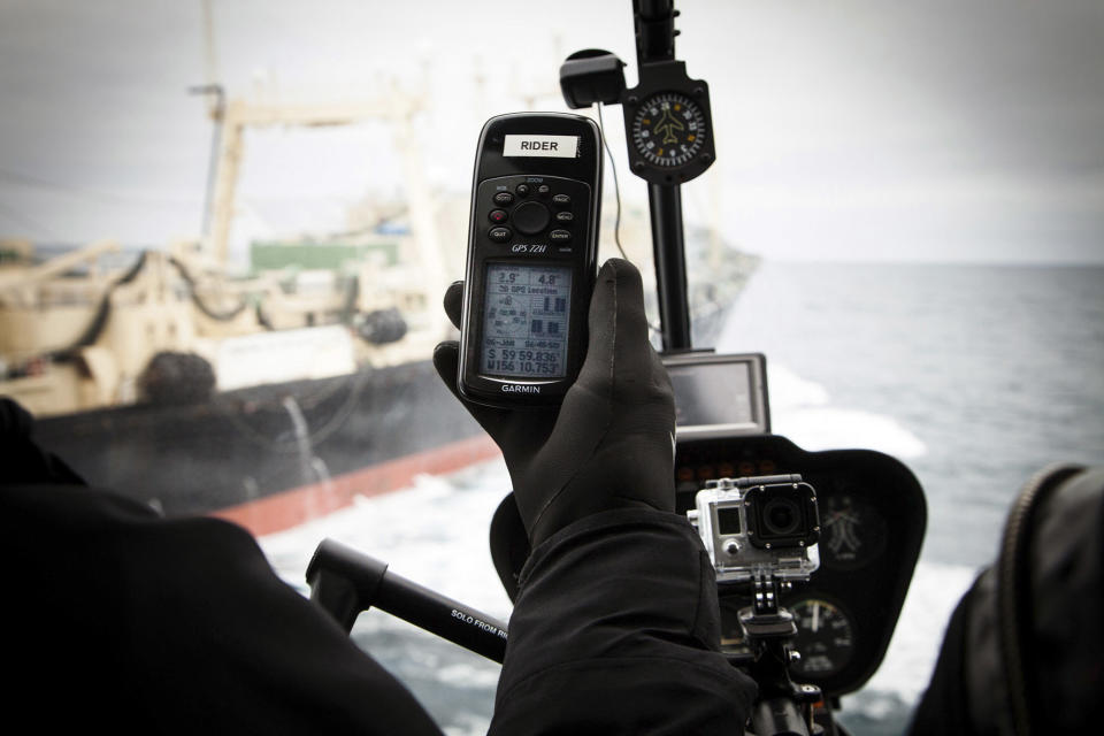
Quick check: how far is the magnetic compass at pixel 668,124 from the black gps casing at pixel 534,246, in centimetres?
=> 25.2 cm
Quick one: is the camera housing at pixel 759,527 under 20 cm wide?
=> yes
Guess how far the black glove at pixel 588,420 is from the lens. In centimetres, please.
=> 63.0 cm
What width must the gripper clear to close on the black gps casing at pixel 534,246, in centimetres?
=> 7.3 cm
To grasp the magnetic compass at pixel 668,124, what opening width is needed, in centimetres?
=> 6.3 cm
